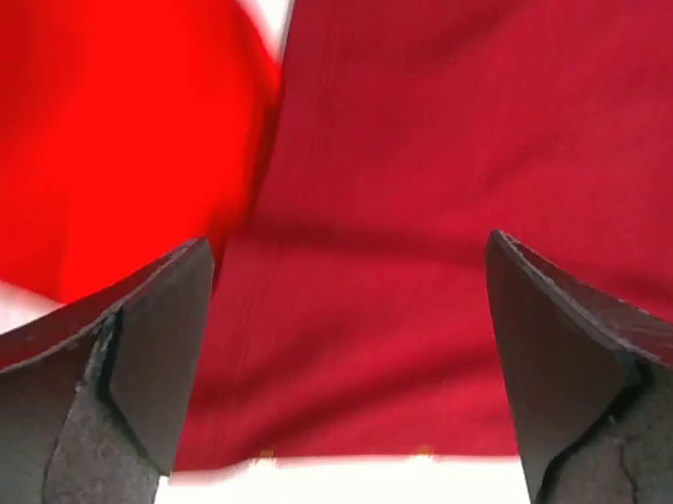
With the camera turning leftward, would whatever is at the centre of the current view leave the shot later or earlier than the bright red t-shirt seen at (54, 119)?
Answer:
earlier
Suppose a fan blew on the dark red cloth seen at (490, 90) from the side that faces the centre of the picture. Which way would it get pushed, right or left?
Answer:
right
